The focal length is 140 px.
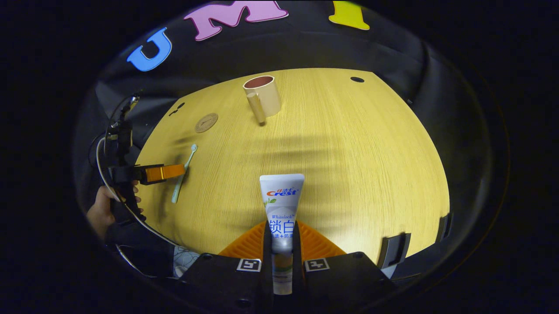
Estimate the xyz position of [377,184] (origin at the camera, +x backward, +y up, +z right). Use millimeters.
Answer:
(-213, -49, 179)

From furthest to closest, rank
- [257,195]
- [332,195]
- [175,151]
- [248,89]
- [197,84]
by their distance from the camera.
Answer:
[197,84] → [175,151] → [248,89] → [257,195] → [332,195]

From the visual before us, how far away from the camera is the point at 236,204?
24.7 cm

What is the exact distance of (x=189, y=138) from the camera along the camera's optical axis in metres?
0.388

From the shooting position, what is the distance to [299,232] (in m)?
0.113

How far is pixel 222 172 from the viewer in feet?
0.954

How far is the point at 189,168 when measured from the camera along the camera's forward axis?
0.319 m

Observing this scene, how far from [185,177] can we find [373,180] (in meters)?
0.428

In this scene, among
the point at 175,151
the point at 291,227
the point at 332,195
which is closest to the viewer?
the point at 291,227

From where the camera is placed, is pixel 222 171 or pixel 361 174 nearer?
pixel 361 174

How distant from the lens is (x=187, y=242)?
212 millimetres

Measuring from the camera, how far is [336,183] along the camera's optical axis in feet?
0.760

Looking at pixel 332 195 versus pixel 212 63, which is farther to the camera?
pixel 212 63

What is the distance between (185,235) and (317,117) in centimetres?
45.0

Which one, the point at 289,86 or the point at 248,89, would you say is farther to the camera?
the point at 289,86

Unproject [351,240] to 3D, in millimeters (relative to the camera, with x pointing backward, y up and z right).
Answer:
(-173, -149, 117)

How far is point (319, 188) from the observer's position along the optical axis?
0.234 metres

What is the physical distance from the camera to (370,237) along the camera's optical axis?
0.546 ft

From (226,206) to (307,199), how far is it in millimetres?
155

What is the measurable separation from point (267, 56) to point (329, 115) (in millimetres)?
418

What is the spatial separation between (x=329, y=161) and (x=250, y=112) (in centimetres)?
27.5

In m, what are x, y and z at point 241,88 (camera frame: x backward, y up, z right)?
(-0.498, 0.341, -0.159)

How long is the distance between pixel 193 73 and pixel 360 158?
0.796 meters
